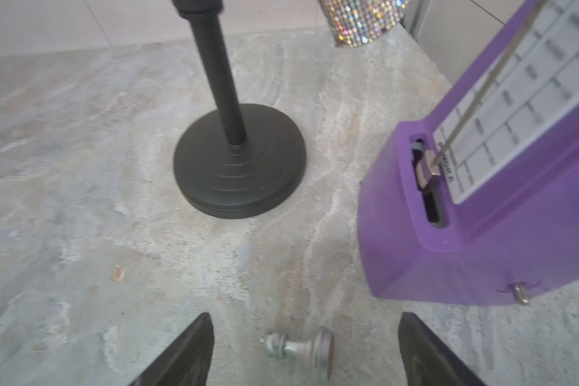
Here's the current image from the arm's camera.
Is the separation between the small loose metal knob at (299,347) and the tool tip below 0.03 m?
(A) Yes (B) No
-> B
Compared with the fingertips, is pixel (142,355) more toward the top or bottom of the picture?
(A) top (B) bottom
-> B
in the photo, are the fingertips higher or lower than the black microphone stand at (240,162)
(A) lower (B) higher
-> A
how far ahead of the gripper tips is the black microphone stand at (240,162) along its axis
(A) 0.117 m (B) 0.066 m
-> A
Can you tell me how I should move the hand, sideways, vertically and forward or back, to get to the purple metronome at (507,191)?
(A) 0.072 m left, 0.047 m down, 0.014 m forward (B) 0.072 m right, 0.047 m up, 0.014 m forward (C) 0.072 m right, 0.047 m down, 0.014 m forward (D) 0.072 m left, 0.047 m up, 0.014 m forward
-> B
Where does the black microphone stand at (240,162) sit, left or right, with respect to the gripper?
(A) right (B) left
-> B
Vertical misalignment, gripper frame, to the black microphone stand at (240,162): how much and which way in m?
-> 0.017 m up
